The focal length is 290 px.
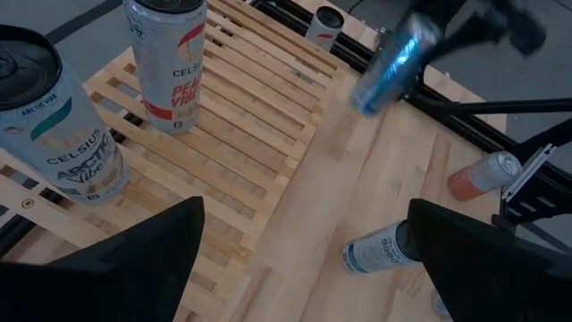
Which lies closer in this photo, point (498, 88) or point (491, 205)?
point (491, 205)

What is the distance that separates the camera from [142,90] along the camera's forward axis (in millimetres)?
272

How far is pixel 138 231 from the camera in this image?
74 millimetres

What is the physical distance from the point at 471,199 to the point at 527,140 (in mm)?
225

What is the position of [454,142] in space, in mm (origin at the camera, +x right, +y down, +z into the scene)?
(415, -53, 716)

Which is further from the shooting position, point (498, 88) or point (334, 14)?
point (498, 88)

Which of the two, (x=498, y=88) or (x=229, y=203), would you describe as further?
(x=498, y=88)

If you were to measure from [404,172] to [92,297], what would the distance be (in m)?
0.641

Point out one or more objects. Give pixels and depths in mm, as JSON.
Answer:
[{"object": "can", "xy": [392, 58], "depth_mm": 383}]

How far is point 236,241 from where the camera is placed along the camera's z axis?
29.4cm

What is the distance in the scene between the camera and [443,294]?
89 millimetres

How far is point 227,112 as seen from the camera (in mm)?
354

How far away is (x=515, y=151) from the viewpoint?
2.336 ft

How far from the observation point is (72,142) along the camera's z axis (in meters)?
0.181

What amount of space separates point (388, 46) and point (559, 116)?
8.488ft

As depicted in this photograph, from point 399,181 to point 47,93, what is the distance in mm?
591

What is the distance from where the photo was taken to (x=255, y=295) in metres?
0.431

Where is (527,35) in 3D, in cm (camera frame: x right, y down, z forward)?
(23.7, -12.7, 28.3)
